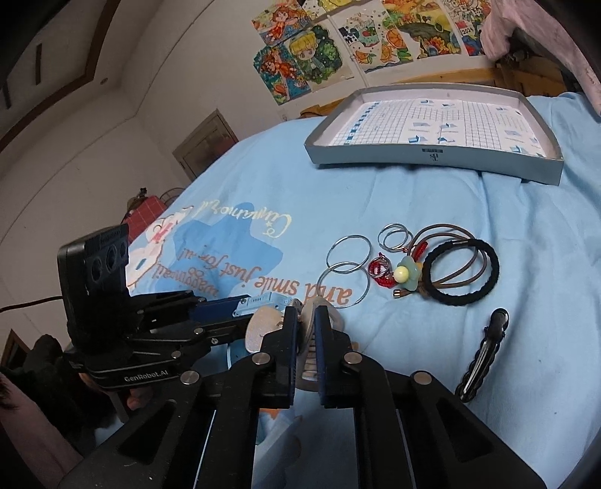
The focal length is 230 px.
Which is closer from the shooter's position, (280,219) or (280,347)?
(280,347)

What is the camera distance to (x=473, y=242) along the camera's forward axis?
13.2 cm

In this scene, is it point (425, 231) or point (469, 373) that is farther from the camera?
point (425, 231)

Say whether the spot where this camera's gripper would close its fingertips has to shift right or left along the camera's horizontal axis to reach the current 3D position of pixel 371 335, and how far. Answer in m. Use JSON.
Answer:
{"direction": "right", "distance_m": 0.045}

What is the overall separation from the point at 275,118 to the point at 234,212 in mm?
1208

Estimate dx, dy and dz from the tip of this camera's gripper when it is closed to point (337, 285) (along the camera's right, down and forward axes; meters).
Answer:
(0.028, -0.010, 0.060)

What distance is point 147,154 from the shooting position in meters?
1.847

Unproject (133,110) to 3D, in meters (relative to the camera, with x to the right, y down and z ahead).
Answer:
(-1.820, -1.542, 1.618)

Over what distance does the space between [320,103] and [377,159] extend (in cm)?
107.6

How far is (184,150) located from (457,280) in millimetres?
2323

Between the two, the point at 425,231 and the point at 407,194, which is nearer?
the point at 425,231

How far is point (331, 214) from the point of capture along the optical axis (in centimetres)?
26.3

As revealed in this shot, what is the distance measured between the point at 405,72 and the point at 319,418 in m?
1.223

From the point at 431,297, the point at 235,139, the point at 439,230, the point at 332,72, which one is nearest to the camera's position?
the point at 431,297

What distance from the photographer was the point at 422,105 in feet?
0.996

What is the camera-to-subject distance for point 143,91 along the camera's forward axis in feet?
4.583

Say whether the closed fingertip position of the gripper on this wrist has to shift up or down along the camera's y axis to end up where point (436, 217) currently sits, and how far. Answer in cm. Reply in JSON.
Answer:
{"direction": "up", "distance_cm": 6.9}

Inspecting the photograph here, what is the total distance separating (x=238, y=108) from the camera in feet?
4.233

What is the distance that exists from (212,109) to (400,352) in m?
1.825

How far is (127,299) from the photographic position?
6.27 inches

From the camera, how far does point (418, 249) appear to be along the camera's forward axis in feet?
0.520

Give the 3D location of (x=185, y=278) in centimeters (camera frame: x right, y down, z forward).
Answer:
(-14.9, 3.1, 26.7)

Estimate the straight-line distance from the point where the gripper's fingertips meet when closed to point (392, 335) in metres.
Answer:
0.059

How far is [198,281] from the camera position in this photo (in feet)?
0.820

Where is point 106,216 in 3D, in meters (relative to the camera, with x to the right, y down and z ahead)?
(-1.808, -0.345, 1.538)

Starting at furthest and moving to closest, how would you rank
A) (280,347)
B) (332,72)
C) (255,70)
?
1. (255,70)
2. (332,72)
3. (280,347)

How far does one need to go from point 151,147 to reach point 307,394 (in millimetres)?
2668
